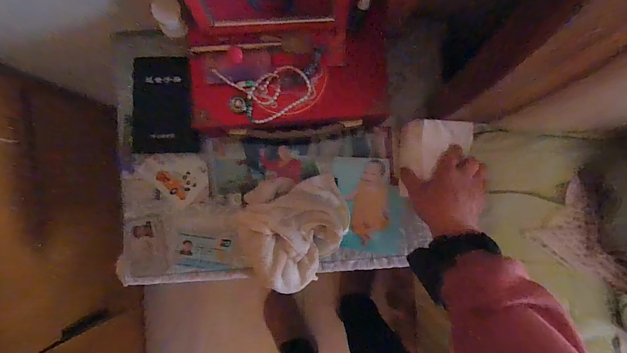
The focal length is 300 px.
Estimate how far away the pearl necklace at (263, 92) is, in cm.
38.0
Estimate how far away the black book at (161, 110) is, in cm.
45.7
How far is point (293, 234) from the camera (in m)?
0.393
